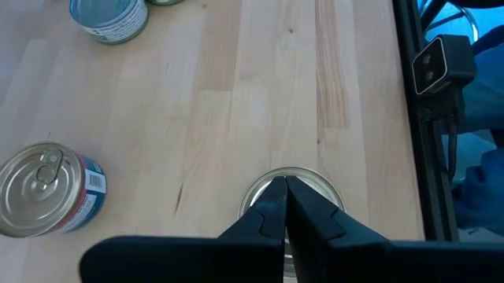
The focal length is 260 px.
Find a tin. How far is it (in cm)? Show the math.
Position in the image: (53, 180)
Endpoints: (53, 143), (53, 231)
Size in the image = 231 - 143 = 88 px
Real size ~ 8.1 cm
Depth = focal length * real size / size in the image = 260 * 8.1 / 88 = 23.9 cm
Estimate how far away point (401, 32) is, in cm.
30.0
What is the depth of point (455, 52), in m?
0.221
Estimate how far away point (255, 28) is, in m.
0.315
